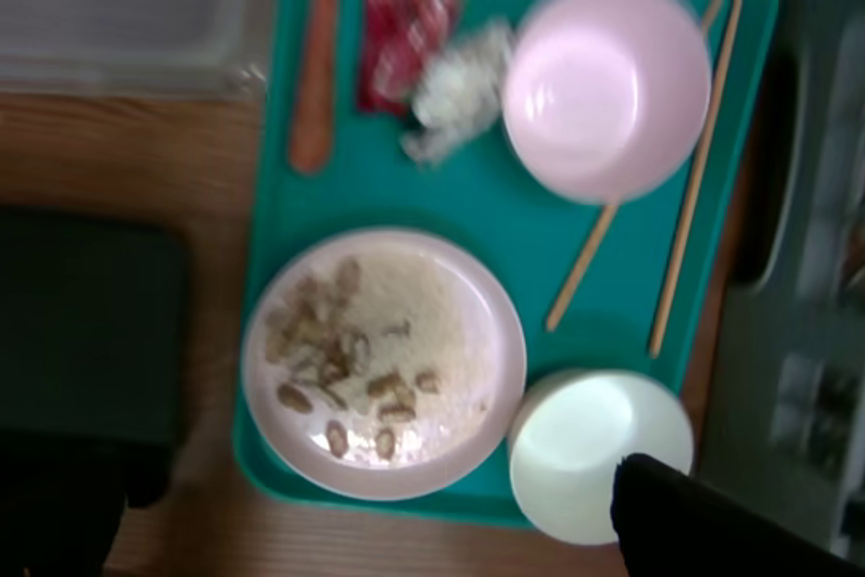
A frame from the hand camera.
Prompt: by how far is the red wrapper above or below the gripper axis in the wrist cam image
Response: 6.9 cm up

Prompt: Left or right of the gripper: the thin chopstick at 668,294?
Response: right

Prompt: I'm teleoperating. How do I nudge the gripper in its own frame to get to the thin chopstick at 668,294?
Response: 20.7 cm right, then 8.8 cm down, then 25.0 cm forward

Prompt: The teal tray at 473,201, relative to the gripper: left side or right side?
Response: right

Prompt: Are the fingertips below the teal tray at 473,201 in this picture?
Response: yes

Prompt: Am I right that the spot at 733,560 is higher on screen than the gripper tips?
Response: no

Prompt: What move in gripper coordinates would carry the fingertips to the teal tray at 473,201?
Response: 6.9 cm right, then 2.7 cm down, then 26.5 cm forward

